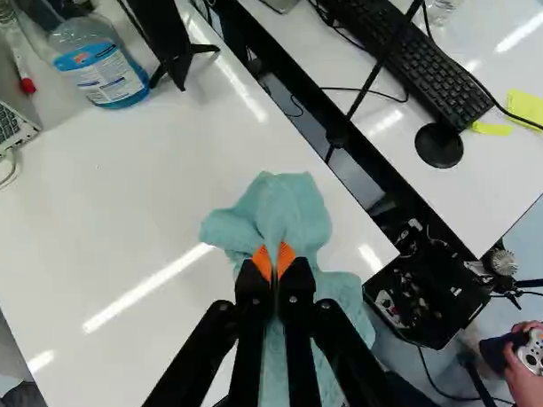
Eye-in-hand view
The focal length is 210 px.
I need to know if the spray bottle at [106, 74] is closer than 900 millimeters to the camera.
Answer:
yes
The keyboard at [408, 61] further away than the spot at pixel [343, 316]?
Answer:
yes
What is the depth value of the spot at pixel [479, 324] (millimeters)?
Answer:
1013 millimeters
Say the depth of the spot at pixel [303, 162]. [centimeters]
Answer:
38.7 centimeters
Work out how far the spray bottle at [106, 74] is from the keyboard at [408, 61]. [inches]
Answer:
20.6 inches
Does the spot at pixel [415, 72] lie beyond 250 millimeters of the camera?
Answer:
yes
